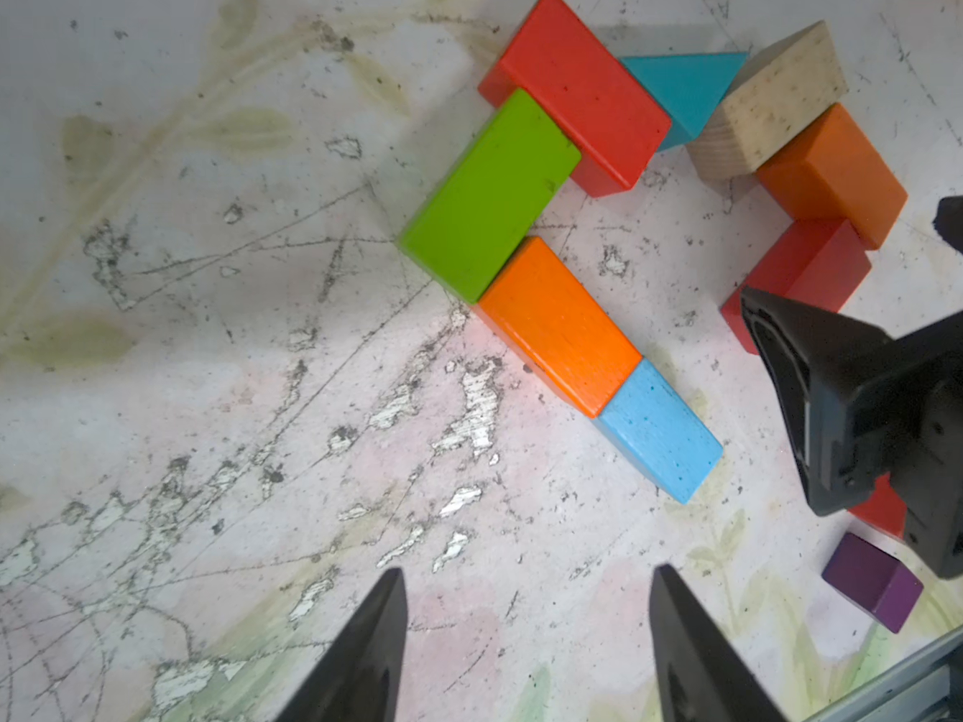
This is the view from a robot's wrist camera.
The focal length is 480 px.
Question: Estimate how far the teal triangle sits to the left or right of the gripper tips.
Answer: Around 5.6cm to the right.

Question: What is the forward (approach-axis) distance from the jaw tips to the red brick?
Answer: 11.0cm along the approach axis.

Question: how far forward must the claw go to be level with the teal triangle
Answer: 12.7cm ahead.

